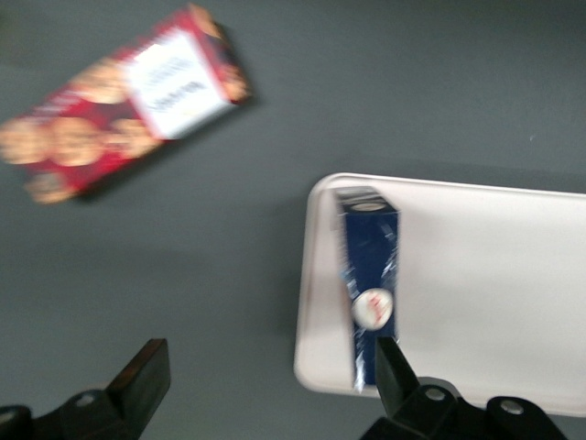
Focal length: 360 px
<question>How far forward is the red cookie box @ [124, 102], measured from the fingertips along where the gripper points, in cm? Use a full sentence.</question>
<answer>Counting only the direction the gripper points, the red cookie box @ [124, 102] is ahead of the jaw tips by 17.6 centimeters.</answer>
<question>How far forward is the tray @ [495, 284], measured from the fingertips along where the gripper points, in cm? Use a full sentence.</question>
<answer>Counting only the direction the gripper points, the tray @ [495, 284] is ahead of the jaw tips by 20.0 centimeters.</answer>
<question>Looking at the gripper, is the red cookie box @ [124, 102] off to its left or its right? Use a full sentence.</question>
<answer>Measured against the claw, the red cookie box @ [124, 102] lies left.</answer>
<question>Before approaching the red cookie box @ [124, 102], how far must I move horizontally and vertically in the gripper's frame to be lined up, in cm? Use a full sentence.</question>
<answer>To center the red cookie box @ [124, 102] on the tool axis, the gripper moves 13.9 centimeters to the left and 13.4 centimeters up.</answer>
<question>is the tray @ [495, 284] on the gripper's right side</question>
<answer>Yes</answer>
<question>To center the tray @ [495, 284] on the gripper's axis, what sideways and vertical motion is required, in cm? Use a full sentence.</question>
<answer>In the end effector's frame, pointing the fingers straight at the tray @ [495, 284] calls for a shift of 22.3 centimeters to the right and 4.4 centimeters down.</answer>
